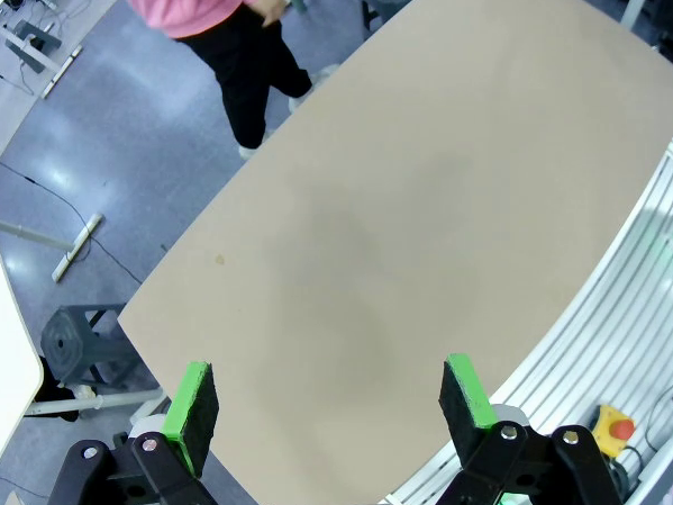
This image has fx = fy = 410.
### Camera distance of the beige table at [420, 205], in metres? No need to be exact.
0.66 metres.

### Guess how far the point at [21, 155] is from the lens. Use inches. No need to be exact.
94 inches.

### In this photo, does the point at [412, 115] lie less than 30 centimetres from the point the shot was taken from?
No.

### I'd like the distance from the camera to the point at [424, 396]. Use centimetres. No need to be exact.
59 centimetres.

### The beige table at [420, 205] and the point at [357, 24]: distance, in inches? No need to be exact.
63 inches.

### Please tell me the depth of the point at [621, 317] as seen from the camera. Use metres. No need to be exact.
0.65 metres.

